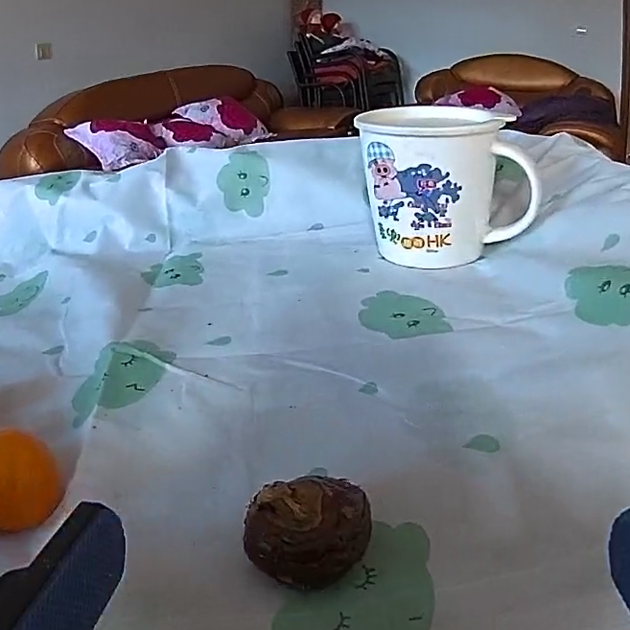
Which direction, right or left, would the dark brown wrinkled fruit near 312,525 need to go to end up on the other side of the mug near 430,161 as seen by the camera? Right.
In a depth image where larger numbers mean farther from the camera, which would have the smaller value, the large orange near 13,473 or the mug near 430,161? The large orange.
Viewed from the camera, which direction does the mug near 430,161 move if it trades places with the large orange near 13,473: left or right? Left.
A robot must reject the incorrect claim about distance to the camera. Which does it reject: the mug near 430,161 is nearer or the dark brown wrinkled fruit near 312,525 is nearer? The mug is nearer.
Taking image rows numbered from the top, is the row of the mug near 430,161 minus the row of the dark brown wrinkled fruit near 312,525 positive or negative? Negative.
From the camera's view, to catch the large orange near 13,473 before it topples sideways into the dark brown wrinkled fruit near 312,525, put the support on its left or right side? Right.
